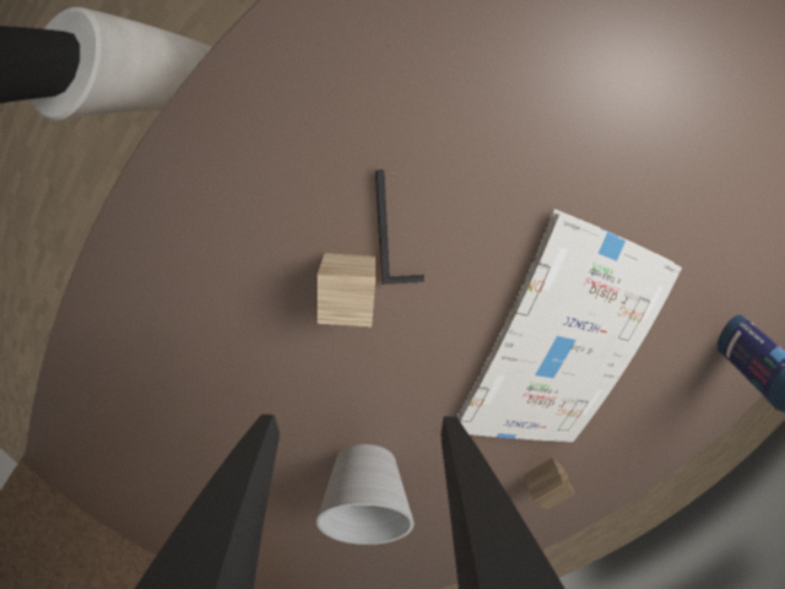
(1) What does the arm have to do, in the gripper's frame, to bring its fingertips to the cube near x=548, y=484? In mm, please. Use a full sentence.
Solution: Seen from the gripper's frame, the fingertips reach the cube near x=548, y=484 by moving 197mm right, 247mm down and 106mm forward.
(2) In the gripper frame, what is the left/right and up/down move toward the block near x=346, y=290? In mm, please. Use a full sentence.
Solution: Aiming the tool tip at the block near x=346, y=290 without moving forward requires 12mm left and 9mm up.
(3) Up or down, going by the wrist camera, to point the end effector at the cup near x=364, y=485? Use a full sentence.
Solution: Pointing the TCP at the cup near x=364, y=485 means moving it in the image down.
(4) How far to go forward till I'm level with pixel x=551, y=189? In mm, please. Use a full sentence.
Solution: In the pointing direction, the distance still to close between the jaws and pixel x=551, y=189 is 142mm.
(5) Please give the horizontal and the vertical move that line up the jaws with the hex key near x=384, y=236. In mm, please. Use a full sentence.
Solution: For a straight-on approach to the hex key near x=384, y=236, shift the end effector 12mm right and 33mm up.
